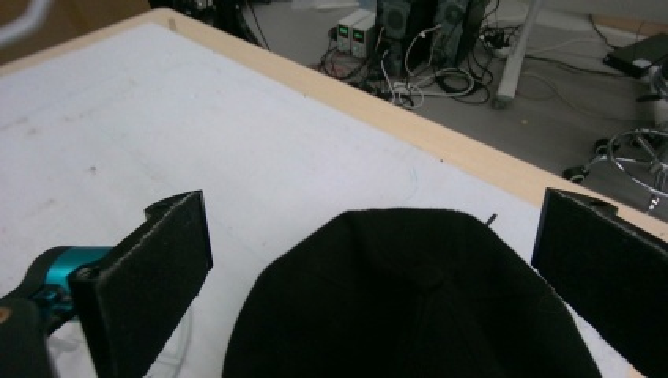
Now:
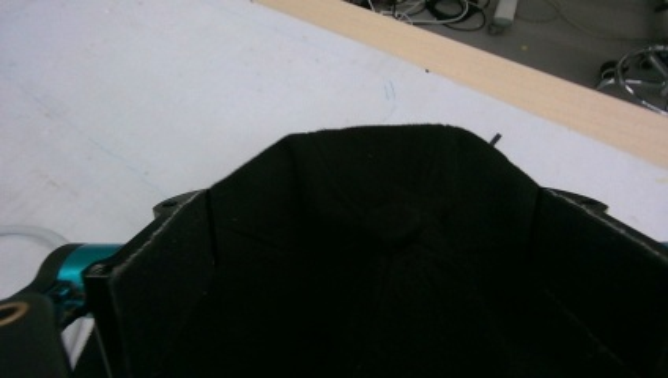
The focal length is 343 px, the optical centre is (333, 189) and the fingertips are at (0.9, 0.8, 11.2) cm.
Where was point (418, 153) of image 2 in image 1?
[437, 228]
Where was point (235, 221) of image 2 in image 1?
[315, 269]
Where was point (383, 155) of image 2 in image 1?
[413, 228]
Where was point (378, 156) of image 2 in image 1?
[409, 229]
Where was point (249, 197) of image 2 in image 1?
[322, 253]
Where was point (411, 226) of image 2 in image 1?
[438, 279]
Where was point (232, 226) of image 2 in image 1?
[313, 272]
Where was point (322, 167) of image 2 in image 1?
[371, 235]
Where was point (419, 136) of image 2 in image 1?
[439, 218]
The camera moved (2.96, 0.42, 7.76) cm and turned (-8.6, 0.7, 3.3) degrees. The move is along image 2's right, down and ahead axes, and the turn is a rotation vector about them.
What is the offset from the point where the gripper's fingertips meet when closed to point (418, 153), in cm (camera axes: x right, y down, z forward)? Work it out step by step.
Match in image 1: (437, 228)
Lens distortion: small, but the parallax is too slight for a reliable depth
Depth ≈ 16.8 cm
Right of the camera = (x - centre x) · depth / focal length = (418 - 333) · 16.8 / 343 = 4.2 cm
Down from the camera = (y - centre y) · depth / focal length = (153 - 189) · 16.8 / 343 = -1.8 cm
From the fingertips = (right, down, depth) - fingertips = (4.2, -1.8, 16.8) - (0.9, 0.8, 11.2) = (3.3, -2.6, 5.6) cm
Between the fingers? no
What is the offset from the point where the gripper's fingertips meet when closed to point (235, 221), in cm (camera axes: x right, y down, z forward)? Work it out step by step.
Match in image 1: (315, 269)
Lens distortion: small
Without the rotation = (315, 269) rotated by (8.6, -0.7, -3.3) degrees = (314, 217)
Parallax in x = 314 - 235 = 79 px
Pixels from centre = 314 - 333 = -19 px
Depth = (focal length · move right - pixels from centre · move ahead) / parallax = (343 · 2.96 - (-19) · 7.76) / 79 = (1015.28 - (-147.44)) / 79 = 1162.72 / 79 = 14.7 cm
Right of the camera = (x - centre x) · depth / focal length = (235 - 333) · 14.7 / 343 = -4.2 cm
Down from the camera = (y - centre y) · depth / focal length = (221 - 189) · 14.7 / 343 = 1.4 cm
From the fingertips = (right, down, depth) - fingertips = (-4.2, 1.4, 14.7) - (0.9, 0.8, 11.2) = (-5.1, 0.6, 3.5) cm
Between the fingers? no
